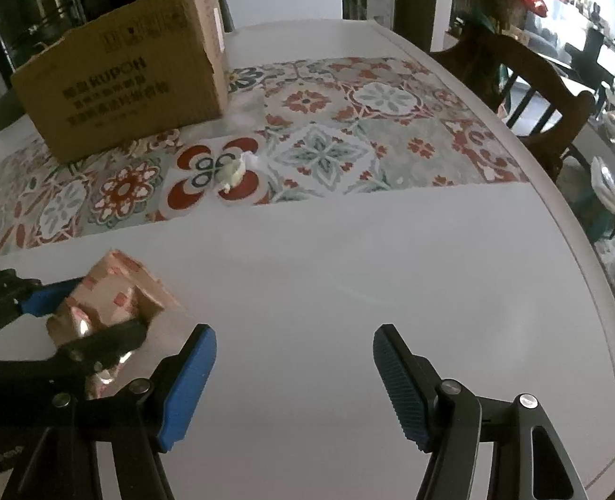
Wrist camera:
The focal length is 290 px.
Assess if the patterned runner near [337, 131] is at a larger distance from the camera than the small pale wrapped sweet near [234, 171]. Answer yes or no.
yes
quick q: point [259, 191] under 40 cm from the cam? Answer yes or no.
yes
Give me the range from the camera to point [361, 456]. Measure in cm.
11.6 cm
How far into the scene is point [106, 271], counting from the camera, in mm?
130 mm
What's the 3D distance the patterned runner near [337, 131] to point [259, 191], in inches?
4.0 in
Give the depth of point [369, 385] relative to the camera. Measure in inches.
5.4 in
